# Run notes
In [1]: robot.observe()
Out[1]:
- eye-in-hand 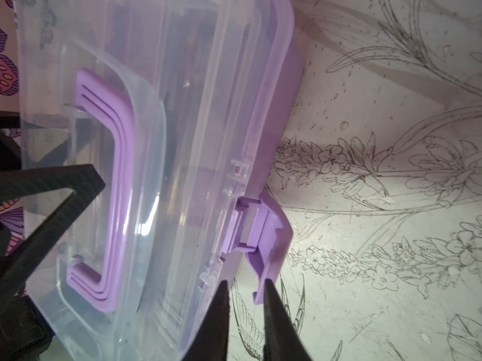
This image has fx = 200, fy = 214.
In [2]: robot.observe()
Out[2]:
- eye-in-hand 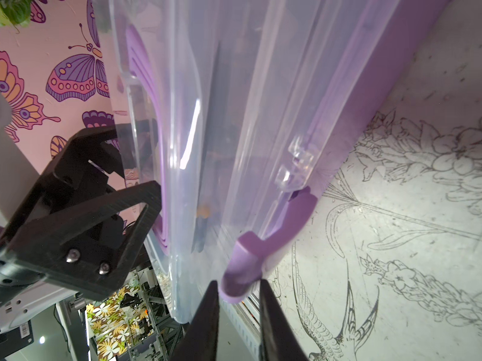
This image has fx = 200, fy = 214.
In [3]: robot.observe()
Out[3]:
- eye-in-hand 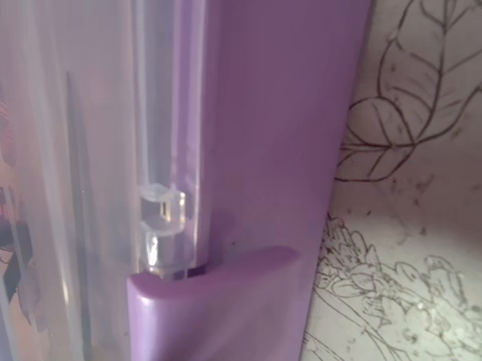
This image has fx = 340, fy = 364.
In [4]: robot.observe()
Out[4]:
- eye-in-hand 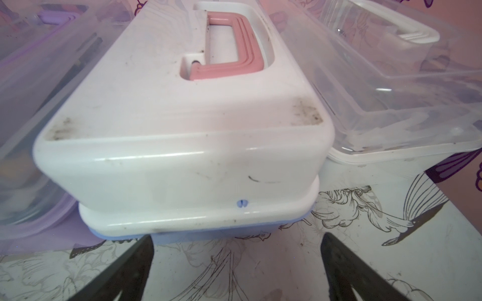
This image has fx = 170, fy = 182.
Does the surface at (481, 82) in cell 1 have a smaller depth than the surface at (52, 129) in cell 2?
yes
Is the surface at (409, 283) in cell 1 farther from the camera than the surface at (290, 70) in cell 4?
yes
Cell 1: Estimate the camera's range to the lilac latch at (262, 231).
about 13.9 centimetres
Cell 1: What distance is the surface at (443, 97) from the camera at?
about 12.9 centimetres
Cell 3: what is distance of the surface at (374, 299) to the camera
about 13.2 centimetres
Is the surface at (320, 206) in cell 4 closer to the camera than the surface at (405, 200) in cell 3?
no
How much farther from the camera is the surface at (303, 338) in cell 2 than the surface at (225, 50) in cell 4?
11.3 centimetres
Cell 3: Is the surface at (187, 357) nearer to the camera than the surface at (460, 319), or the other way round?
the surface at (187, 357)
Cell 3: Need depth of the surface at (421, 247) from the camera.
about 11.8 centimetres
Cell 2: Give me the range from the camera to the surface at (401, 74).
about 11.5 centimetres
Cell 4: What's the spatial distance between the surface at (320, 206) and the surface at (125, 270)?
about 18.0 centimetres
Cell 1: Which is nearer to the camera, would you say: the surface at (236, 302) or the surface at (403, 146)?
the surface at (403, 146)
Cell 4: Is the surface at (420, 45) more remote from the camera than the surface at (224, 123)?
yes
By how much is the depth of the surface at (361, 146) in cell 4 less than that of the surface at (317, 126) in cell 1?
3.5 centimetres
